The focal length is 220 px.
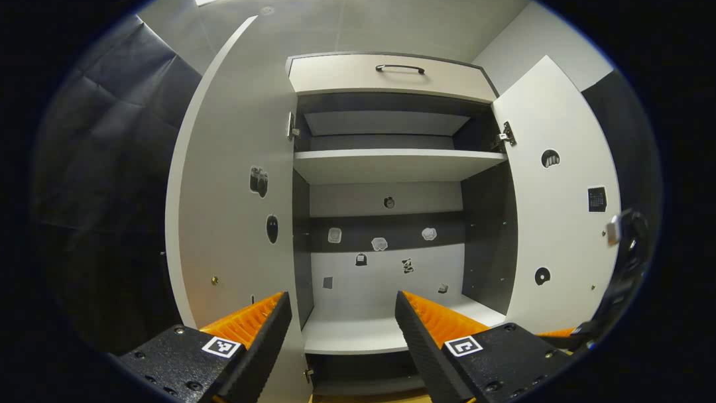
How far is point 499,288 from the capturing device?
40.0 cm

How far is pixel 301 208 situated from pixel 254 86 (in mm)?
364

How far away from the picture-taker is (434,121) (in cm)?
55.4

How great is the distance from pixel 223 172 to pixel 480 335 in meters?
0.22

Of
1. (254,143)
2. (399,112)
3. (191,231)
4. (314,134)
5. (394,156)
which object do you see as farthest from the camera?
(314,134)

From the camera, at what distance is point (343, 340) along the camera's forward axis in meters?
0.38

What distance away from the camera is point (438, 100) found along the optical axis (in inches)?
16.61

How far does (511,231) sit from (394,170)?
0.33m

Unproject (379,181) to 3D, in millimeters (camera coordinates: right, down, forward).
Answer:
(62, -65, 599)

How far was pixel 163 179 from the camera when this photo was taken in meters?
0.43

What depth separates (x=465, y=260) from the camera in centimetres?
59.9

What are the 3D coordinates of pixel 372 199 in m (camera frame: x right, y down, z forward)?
(0.043, -0.007, 0.610)

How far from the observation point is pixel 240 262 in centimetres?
17.0

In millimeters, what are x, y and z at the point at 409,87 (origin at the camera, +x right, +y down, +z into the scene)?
(118, -285, 396)

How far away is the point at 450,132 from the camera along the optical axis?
627 mm

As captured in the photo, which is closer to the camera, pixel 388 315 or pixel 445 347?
pixel 445 347

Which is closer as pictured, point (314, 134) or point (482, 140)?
point (482, 140)

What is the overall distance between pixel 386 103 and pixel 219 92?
404 mm

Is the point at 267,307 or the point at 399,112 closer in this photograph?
the point at 267,307

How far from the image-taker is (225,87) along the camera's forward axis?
0.442ft

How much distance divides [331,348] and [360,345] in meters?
0.06

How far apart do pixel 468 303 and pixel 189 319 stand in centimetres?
66.1

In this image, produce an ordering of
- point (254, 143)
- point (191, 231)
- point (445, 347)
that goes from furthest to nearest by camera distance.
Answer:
point (254, 143) → point (191, 231) → point (445, 347)
